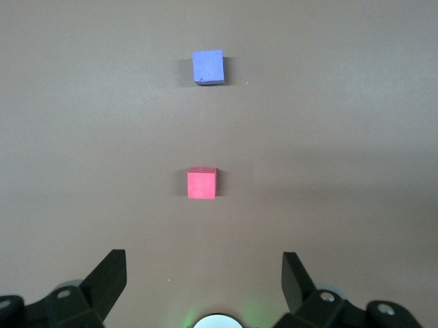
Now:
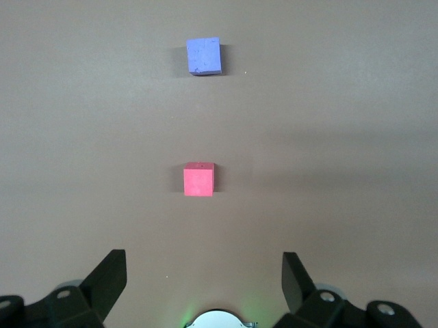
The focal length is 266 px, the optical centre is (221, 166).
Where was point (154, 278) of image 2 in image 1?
[156, 281]
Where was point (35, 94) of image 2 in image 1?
[48, 102]
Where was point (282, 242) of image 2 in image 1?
[283, 246]
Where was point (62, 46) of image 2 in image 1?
[76, 57]
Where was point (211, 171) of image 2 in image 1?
[213, 175]
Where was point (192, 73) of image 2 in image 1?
[197, 83]
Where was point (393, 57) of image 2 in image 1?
[384, 69]
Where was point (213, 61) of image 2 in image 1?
[217, 72]
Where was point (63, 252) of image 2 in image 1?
[69, 254]
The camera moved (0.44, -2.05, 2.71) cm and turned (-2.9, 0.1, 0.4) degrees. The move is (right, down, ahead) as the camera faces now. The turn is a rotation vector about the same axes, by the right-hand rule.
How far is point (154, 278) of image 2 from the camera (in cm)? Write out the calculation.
In image 1: (156, 281)
Lens distortion: small
With the camera's turn undone = (156, 281) rotated by (2.9, -0.1, -0.4) degrees = (158, 266)
Shift in y = 266 - 278 = -12 px
Pixels from centre = 266 - 166 = 100 px
Depth = (focal length × move down - pixels from centre × move ahead) / shift = (266 × (-2.05) - 100 × 2.71) / (-12) = (-545.3 - 271) / (-12) = -816.3 / (-12) = 68.0 cm
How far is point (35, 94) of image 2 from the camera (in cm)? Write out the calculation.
In image 1: (48, 102)
Lens distortion: small
With the camera's turn undone = (48, 102) rotated by (2.9, -0.1, -0.4) degrees = (44, 89)
Shift in x = 44 - 35 = 9 px, too small to triangulate
Depth by eye ≈ 57.7 cm
